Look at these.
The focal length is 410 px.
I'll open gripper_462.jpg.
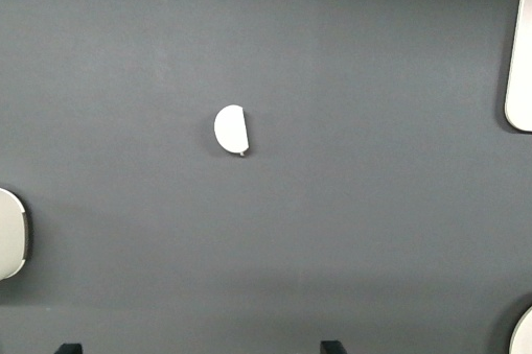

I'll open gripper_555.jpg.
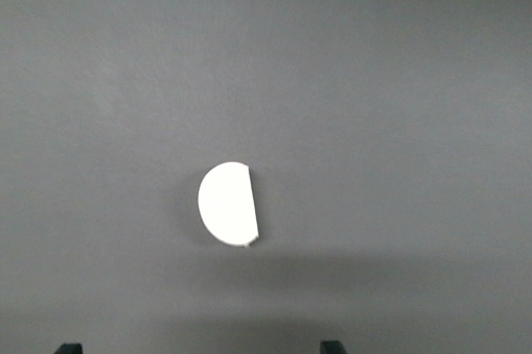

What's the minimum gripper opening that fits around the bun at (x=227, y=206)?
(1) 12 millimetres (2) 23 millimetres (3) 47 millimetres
3
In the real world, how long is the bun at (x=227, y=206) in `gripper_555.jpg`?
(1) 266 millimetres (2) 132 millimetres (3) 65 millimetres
3
